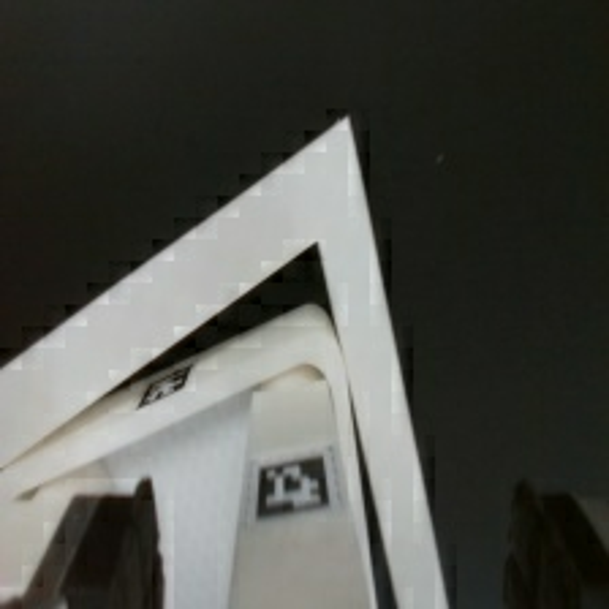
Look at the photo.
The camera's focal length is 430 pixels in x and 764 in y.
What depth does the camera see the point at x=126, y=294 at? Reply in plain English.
The range from the camera to the point at x=126, y=294 is 16.5 centimeters.
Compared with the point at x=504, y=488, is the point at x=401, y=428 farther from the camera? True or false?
false
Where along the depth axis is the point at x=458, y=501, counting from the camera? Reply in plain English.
In camera coordinates, the point at x=458, y=501 has a depth of 21.4 centimeters.
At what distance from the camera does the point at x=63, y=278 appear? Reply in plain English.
As far as I can tell, the point at x=63, y=278 is 19.0 centimeters from the camera.
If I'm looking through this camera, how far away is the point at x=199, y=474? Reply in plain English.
From the lens, the point at x=199, y=474 is about 20.2 centimeters away.
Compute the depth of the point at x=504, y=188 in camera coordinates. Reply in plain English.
The point at x=504, y=188 appears at a camera distance of 19.7 centimeters.
